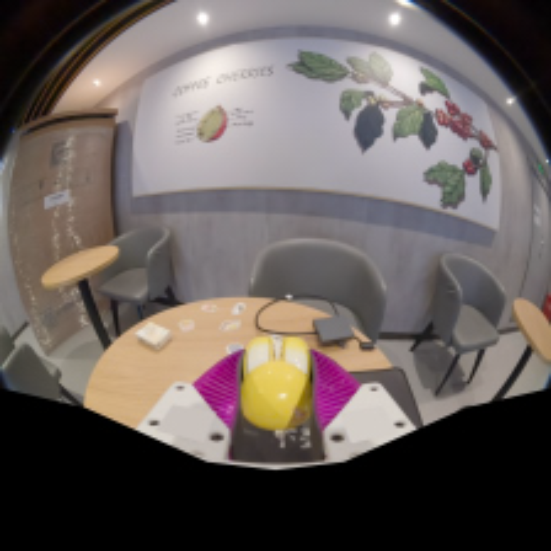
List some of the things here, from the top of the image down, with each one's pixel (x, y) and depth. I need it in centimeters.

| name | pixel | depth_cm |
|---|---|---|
| gray chair | [338, 271] | 112.3 |
| gray chair | [141, 274] | 148.1 |
| black external drive | [335, 330] | 37.7 |
| white tissue pack | [153, 335] | 35.7 |
| round wooden table | [126, 382] | 25.8 |

